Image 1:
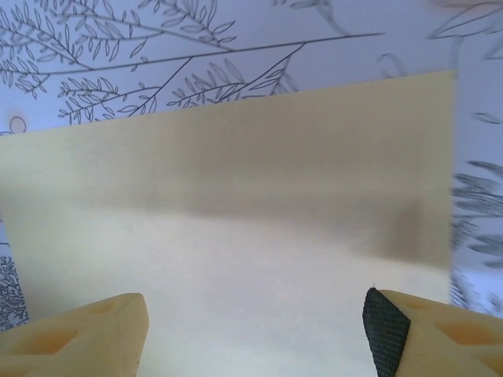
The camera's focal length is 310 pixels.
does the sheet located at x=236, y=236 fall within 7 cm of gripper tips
yep

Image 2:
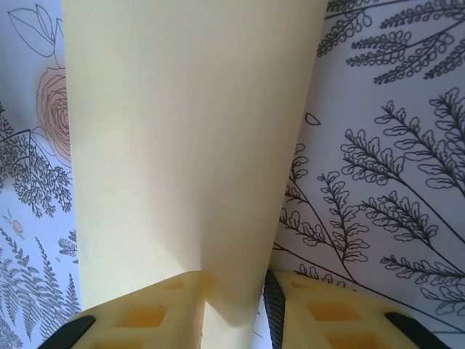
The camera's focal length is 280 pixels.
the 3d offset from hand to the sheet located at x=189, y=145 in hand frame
left: 1.5 cm, up: 4.3 cm, forward: 1.2 cm

